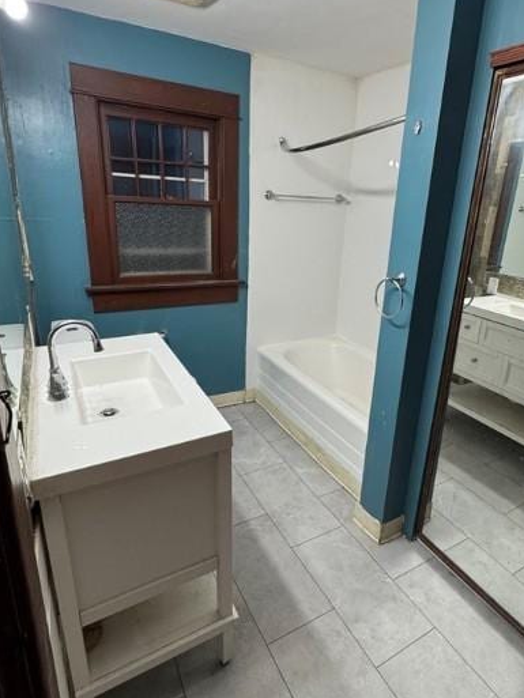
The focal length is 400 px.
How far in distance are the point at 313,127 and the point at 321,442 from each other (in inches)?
81.6

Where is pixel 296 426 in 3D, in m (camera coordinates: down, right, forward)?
(0.50, 0.24, 2.68)

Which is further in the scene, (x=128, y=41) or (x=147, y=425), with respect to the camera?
(x=128, y=41)

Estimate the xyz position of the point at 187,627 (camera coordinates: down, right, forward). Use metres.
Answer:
(0.88, -0.23, 1.35)

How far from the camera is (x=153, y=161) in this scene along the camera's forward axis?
2.36 metres

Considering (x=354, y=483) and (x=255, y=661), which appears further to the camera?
(x=354, y=483)

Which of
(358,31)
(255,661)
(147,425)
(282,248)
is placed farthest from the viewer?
(282,248)

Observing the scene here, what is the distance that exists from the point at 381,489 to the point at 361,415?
1.53ft

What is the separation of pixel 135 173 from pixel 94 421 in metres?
1.64

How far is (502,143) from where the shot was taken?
1288 millimetres

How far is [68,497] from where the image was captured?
1.04 metres

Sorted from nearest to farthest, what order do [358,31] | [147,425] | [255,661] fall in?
[147,425] < [255,661] < [358,31]

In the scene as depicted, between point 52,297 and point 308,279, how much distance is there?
1669 mm

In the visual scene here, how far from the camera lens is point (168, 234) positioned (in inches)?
100

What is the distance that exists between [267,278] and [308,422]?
1.06m

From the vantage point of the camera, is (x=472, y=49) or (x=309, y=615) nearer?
(x=472, y=49)

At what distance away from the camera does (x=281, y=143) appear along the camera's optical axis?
258 cm

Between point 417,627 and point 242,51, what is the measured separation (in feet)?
9.85

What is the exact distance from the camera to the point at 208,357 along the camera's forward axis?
2.89m

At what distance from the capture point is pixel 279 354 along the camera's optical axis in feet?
9.64

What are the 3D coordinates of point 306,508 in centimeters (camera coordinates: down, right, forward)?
(81, 24, 209)

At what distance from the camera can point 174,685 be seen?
1.38 meters

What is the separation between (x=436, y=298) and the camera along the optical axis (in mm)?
1536
